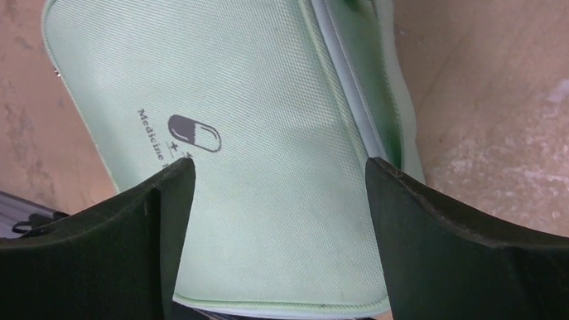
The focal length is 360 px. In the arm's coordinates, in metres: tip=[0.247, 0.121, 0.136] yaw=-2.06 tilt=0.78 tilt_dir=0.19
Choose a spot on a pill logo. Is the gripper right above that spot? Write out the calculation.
Pill logo: pixel (190, 131)
Where the gripper would land: (308, 145)
Gap right in the picture ≈ -0.079 m
Gap up in the picture ≈ -0.007 m, ignoring height (the point only appears above the landing spot because of the viewpoint)
Picture right, in the arm's axes = (cos(yaw), sin(yaw)) = (cos(-2.06), sin(-2.06)) = (-0.470, -0.883)
Picture up, in the arm's axes = (-sin(yaw), cos(yaw)) = (0.883, -0.470)
Move = gap right × picture right + gap up × picture up = -0.079 × (-0.470, -0.883) + (-0.007) × (0.883, -0.470) = (0.031, 0.073) m
Target = tip + move = (0.247, 0.121) + (0.031, 0.073) = (0.278, 0.194) m
Length of the move = √(0.031² + 0.073²) = 0.079 m
Lined up (within 0.02 m)? 0.079 ≥ 0.02, so no
